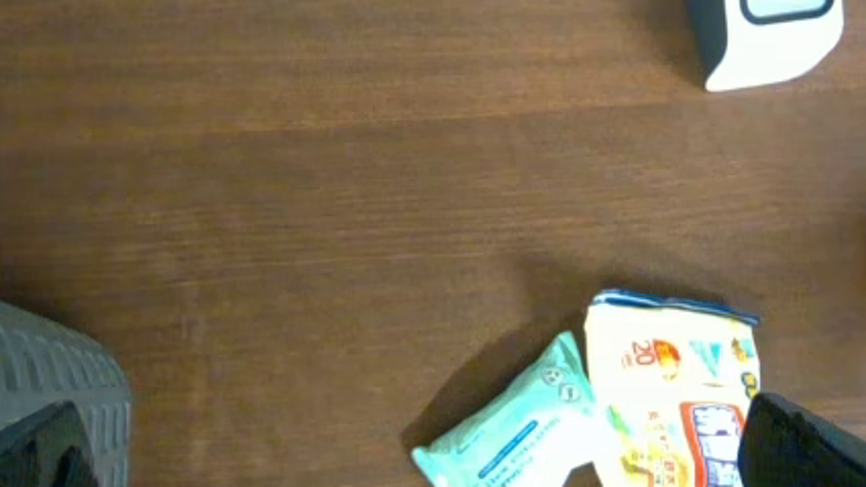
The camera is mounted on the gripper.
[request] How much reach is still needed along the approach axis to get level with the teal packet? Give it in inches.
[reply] 9.0
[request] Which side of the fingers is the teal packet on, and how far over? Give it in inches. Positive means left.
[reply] -2.0
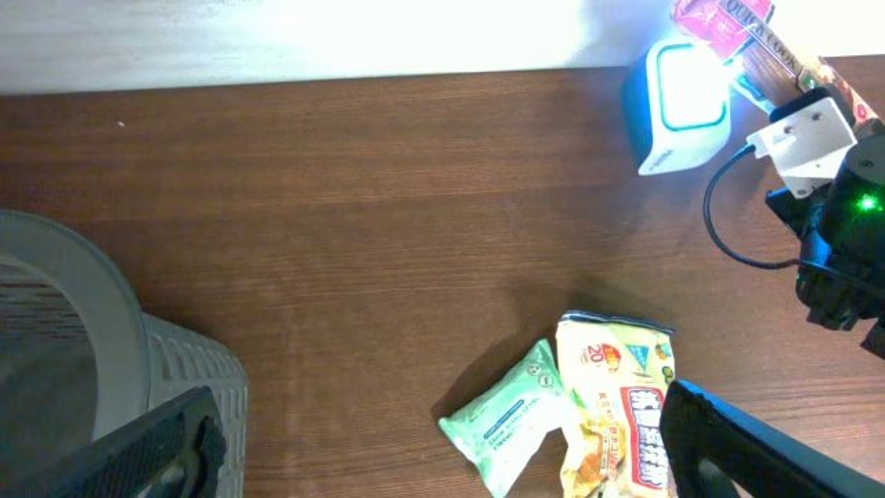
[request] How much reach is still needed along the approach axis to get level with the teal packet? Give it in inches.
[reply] 9.0
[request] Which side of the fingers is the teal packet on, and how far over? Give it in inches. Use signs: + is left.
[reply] -1.9
